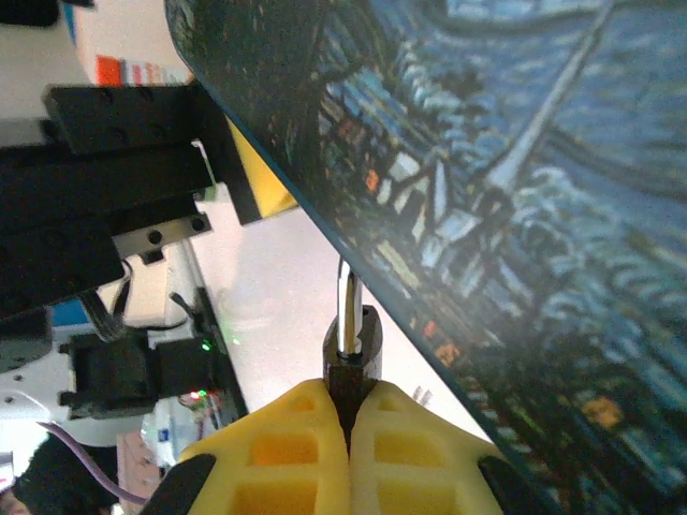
Question: how far away is the small padlock at 352,346 from the camera in this shot
Measure in cm. Round it.
Answer: 8

Question: Find which of the surface at 251,436 and the surface at 91,265 lies farther from the camera.
Answer: surface at 91,265

Question: What distance is the surface at 103,344 from the camera at in cm? Round it.
Answer: 40

Question: Report the point-to-point distance between the small padlock at 352,346 and the surface at 304,443. Measure in cm. Round it.
Answer: 2

Question: Need to know if the surface at 304,443 is further from the camera than the surface at 630,350. Yes or no?
Answer: Yes.

Question: Tell me how far into the scene the surface at 282,335 sits, measured from the camera. Measure in cm. Round it.
Answer: 32

Question: What's the z-distance of the surface at 264,142 from the camera in cm? Round it.
Answer: 9

